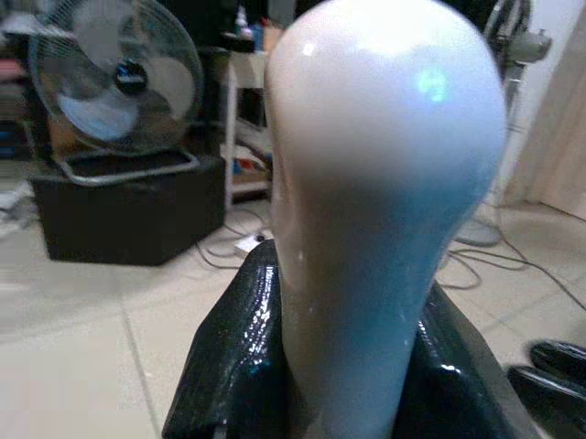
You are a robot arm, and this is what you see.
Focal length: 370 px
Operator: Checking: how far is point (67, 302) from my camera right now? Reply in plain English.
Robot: That's 99.0 cm.
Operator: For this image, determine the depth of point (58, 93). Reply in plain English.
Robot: 91.8 cm, roughly.
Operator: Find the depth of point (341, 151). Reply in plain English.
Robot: Close to 6.6 cm.
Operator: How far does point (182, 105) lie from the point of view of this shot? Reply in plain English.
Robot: 108.7 cm or so.
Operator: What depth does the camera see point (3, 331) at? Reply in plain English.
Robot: I'd estimate 88.9 cm.
